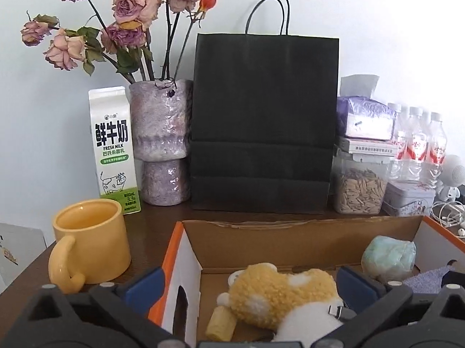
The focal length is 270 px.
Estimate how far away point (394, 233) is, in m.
0.325
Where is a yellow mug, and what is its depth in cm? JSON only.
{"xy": [91, 246], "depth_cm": 25.9}
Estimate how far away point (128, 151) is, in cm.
43.0
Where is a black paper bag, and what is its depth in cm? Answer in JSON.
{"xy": [264, 124], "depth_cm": 45.0}
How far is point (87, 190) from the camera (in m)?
0.611
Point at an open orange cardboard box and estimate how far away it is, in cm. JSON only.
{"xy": [181, 261], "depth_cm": 24.7}
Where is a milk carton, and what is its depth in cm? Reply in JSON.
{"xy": [114, 149], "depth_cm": 41.3}
